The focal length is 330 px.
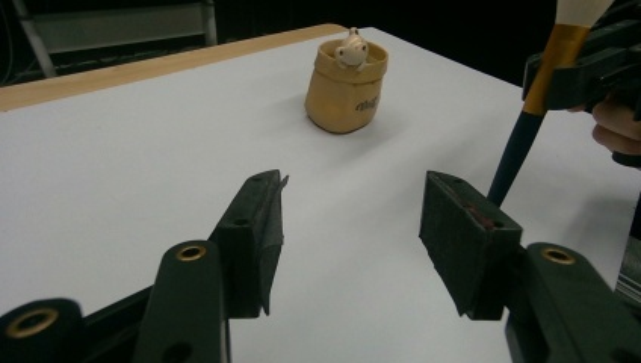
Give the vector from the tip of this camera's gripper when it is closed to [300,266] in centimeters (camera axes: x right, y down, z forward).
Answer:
(-2.5, 5.3, 12.0)

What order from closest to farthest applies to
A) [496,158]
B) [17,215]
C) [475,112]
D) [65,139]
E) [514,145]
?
[514,145] → [17,215] → [65,139] → [496,158] → [475,112]

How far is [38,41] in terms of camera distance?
4.190 feet

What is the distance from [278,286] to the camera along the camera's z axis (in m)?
0.22

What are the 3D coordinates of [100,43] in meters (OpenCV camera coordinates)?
(-0.970, -0.611, 1.432)

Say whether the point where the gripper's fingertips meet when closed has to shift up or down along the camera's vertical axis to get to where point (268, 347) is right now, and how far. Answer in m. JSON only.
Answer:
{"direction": "down", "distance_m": 0.089}

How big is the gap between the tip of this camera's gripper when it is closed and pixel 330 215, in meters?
0.16

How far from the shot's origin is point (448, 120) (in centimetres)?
41.8

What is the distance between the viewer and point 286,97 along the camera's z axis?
1.353ft

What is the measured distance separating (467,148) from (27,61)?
188.2cm

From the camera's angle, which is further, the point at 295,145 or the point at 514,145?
the point at 295,145

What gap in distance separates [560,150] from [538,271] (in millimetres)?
421

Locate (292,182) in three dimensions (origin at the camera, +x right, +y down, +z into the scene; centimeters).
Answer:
(-2.6, 0.0, 29.8)

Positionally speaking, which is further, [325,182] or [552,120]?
[552,120]

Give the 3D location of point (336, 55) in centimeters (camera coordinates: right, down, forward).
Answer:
(1.4, -11.6, 29.9)

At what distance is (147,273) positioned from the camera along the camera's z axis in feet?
0.71

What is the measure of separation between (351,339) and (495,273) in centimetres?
14.9

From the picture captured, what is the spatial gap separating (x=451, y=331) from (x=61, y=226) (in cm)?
28.0

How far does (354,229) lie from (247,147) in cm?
13.8

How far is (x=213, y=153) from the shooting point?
1.032ft

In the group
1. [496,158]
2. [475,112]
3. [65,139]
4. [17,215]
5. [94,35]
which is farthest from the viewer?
[94,35]

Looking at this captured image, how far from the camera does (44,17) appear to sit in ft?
4.17

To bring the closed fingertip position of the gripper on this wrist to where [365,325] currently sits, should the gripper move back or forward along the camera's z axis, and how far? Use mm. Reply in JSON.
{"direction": "forward", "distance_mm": 94}

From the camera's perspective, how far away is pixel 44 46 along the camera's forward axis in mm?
1302

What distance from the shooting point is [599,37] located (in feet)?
0.65

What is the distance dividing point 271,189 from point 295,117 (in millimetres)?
310
